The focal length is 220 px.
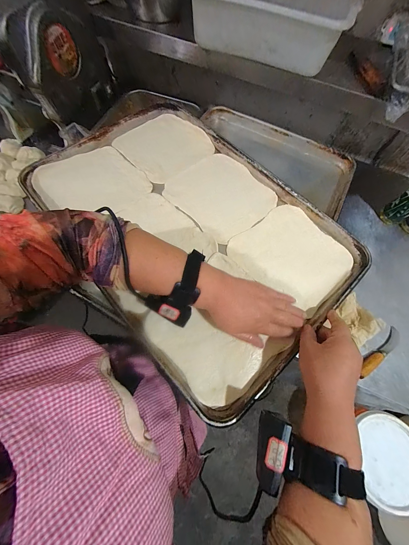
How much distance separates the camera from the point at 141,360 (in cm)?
38.2

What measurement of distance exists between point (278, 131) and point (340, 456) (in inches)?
26.16

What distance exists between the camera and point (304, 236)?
1.402ft

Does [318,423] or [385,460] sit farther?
[385,460]

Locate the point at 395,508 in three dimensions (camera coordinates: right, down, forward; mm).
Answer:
(677, 832, 774)

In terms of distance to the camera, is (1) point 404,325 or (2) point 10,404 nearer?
(2) point 10,404

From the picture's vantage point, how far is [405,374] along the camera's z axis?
54.1 cm

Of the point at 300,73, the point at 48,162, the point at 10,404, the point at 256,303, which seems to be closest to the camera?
the point at 10,404

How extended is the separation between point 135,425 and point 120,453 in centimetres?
2.8

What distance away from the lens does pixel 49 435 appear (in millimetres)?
165

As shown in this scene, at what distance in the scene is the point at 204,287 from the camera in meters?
0.291

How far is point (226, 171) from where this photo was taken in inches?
18.95

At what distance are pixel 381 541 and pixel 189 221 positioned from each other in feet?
5.732

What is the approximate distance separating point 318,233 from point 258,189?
154 millimetres

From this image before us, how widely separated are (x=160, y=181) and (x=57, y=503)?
47.7 cm

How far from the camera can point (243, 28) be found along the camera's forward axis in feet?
1.484

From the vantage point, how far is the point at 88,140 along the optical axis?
1.577 ft

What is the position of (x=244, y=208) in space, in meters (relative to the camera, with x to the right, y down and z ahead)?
(0.082, -0.133, 0.448)

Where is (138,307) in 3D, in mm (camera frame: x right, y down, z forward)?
(-110, 58, 361)

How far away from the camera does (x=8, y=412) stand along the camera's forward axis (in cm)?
15.1

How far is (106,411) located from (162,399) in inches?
6.69

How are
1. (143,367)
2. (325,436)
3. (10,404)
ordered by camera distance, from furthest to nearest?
1. (143,367)
2. (325,436)
3. (10,404)

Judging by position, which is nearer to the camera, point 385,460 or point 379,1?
point 379,1
